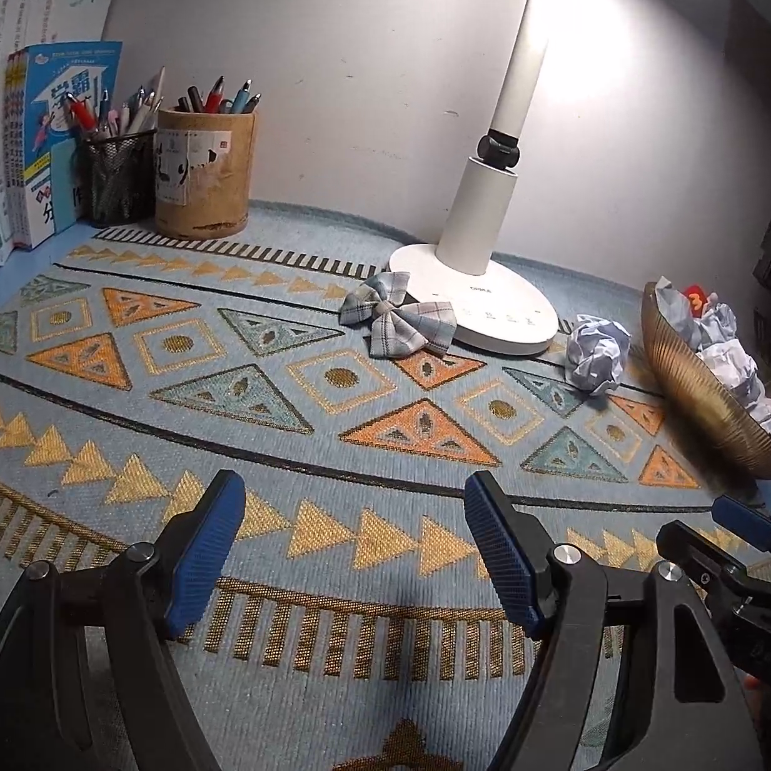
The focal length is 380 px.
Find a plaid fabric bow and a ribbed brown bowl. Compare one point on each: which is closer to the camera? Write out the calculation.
Plaid fabric bow: pixel (402, 329), depth ≈ 24.5 cm
Ribbed brown bowl: pixel (680, 382), depth ≈ 22.2 cm
Comparison: 22.2 < 24.5
Closer to the camera: ribbed brown bowl
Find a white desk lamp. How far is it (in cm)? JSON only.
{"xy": [503, 315], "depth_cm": 28.2}
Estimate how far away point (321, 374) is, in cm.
21.8
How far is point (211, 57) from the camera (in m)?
0.277
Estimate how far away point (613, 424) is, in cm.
23.5
